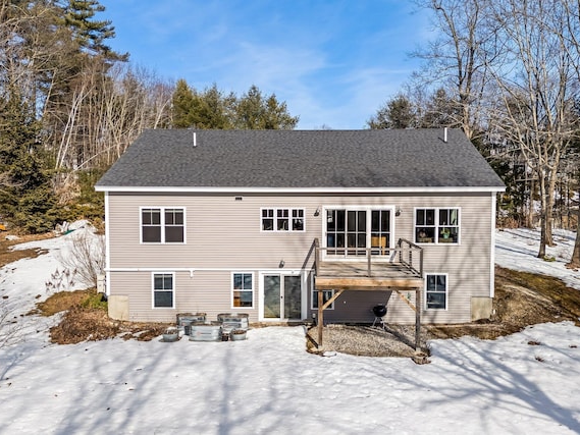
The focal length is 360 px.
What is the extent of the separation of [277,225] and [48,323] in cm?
857

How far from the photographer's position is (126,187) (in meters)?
12.4

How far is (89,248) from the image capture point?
55.5 feet

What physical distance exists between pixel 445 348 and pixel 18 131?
2535 centimetres

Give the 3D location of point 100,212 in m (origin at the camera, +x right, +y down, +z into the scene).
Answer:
(-12.61, -0.34, 24.61)

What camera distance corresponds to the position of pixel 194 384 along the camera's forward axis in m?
8.73

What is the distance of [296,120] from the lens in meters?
33.1

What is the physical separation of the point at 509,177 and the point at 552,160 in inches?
338

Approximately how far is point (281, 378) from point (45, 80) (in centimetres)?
3342

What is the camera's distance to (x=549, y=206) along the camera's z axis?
61.5 ft

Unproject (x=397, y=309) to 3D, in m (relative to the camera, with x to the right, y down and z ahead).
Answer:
(3.78, 3.23, 12.69)

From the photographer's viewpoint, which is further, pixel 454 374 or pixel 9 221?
pixel 9 221

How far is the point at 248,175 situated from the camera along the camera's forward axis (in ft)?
42.8

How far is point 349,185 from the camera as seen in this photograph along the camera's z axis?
12312 mm

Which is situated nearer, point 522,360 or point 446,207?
point 522,360

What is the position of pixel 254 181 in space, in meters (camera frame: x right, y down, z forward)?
(-1.23, -1.24, 12.69)

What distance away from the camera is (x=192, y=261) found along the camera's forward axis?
507 inches

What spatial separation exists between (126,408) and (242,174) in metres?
7.90

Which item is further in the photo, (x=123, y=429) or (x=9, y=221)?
(x=9, y=221)

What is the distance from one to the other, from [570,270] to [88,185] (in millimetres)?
28110

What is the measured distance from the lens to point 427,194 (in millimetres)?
12370

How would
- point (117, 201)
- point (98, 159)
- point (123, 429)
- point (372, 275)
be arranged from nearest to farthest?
1. point (123, 429)
2. point (372, 275)
3. point (117, 201)
4. point (98, 159)

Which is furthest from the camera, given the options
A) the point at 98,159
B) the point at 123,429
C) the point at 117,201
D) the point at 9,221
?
the point at 98,159
